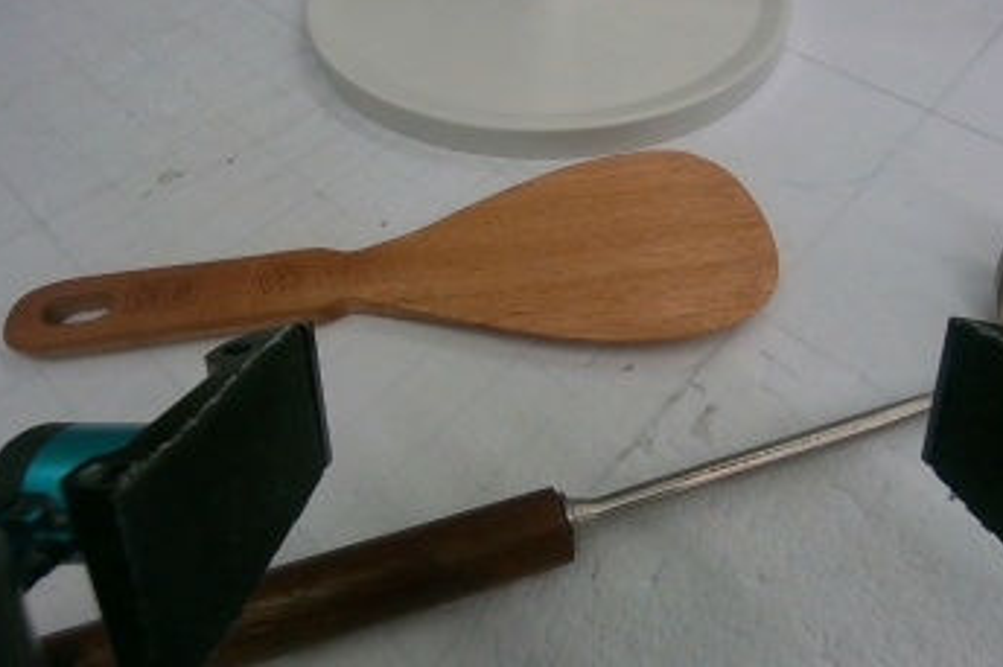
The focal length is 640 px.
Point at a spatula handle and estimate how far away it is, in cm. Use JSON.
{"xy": [132, 310], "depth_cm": 17.7}
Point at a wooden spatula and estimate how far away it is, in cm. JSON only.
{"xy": [613, 251], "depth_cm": 18.8}
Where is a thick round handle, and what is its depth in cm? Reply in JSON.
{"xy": [427, 566], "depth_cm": 13.0}
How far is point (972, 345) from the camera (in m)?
0.082
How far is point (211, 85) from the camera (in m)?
0.254
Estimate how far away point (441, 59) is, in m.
0.243
